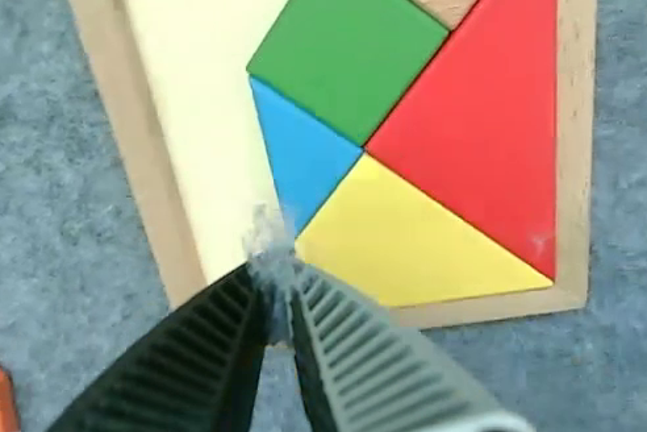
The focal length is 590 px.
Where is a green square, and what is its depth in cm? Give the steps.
Pixel: (349, 48)
Edge pixels: (286, 5), (407, 86)
Size in pixels = √((407 - 286)² + (86 - 5)²) = 146 px
Physical size ≈ 3.4 cm
Distance = focal length · physical size / size in pixels = 590 · 3.4 / 146 = 13.7 cm
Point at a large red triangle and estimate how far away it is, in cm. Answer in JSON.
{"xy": [480, 120], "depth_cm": 14.6}
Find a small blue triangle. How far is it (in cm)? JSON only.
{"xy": [303, 153], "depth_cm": 15.0}
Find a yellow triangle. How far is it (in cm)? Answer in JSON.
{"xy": [414, 245], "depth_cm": 16.0}
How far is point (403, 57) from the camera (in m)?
0.139
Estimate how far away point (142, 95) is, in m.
0.148
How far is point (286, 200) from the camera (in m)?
0.156
